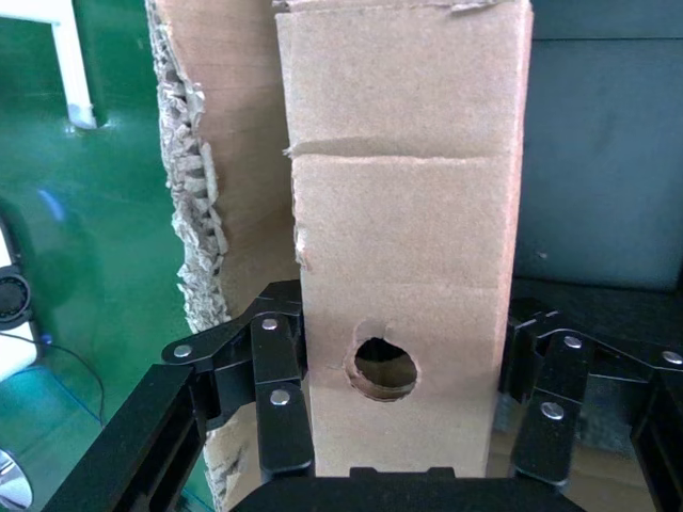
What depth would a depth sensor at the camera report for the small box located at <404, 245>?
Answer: Approx. 4.8 inches
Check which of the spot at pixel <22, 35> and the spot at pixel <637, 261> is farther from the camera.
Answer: The spot at pixel <22, 35>
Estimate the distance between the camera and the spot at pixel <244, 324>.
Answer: Approx. 5.2 inches
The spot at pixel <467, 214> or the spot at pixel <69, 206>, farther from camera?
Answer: The spot at pixel <69, 206>
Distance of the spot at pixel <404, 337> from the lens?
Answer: Approx. 5.1 inches
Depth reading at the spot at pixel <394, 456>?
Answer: Approx. 5.6 inches
